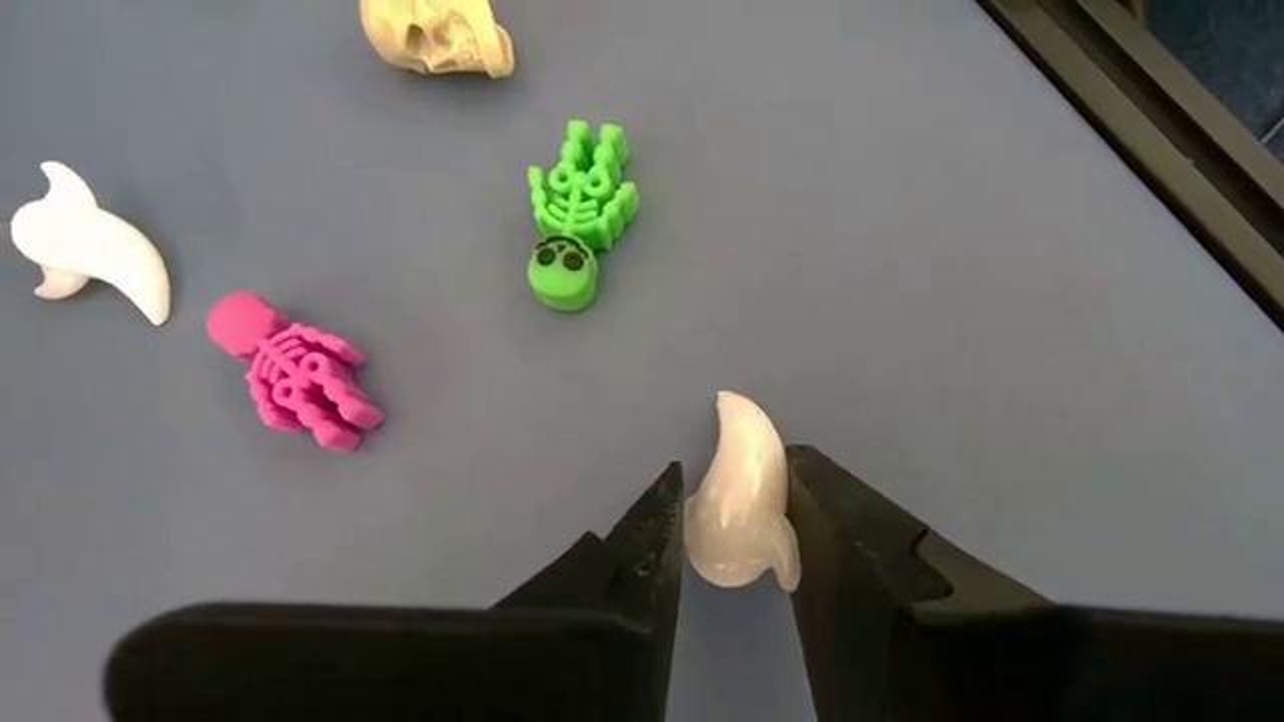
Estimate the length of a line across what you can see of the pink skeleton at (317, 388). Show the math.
True size ~ 3.4 cm
Opposite edges: (209, 333), (383, 422)
Size in the image = sqrt((383 - 209)**2 + (422 - 333)**2) = 195 px
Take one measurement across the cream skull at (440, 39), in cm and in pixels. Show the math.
True size ~ 2.8 cm
Opposite edges: (368, 39), (510, 39)
Size in the image = 510 - 368 = 142 px
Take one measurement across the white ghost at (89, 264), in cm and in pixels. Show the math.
True size ~ 3.3 cm
Opposite edges: (24, 205), (158, 326)
Size in the image = sqrt((158 - 24)**2 + (326 - 205)**2) = 181 px
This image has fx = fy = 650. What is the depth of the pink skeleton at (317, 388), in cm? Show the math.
Depth = focal length * true size / size in the image = 650 * 3.4 / 195 = 11.3 cm
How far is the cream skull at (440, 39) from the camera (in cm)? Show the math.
Depth = focal length * true size / size in the image = 650 * 2.8 / 142 = 12.8 cm
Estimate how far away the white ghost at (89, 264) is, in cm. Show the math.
Depth = focal length * true size / size in the image = 650 * 3.3 / 181 = 11.9 cm
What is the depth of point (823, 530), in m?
0.08
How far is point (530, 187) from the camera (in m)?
0.13
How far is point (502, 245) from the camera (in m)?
0.13
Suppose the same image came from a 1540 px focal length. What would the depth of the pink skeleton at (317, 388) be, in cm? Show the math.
Depth = focal length * true size / size in the image = 1540 * 3.4 / 195 = 26.9 cm
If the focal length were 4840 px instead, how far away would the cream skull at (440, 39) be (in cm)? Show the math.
Depth = focal length * true size / size in the image = 4840 * 2.8 / 142 = 95.4 cm
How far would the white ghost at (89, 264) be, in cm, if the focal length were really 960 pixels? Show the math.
Depth = focal length * true size / size in the image = 960 * 3.3 / 181 = 17.5 cm
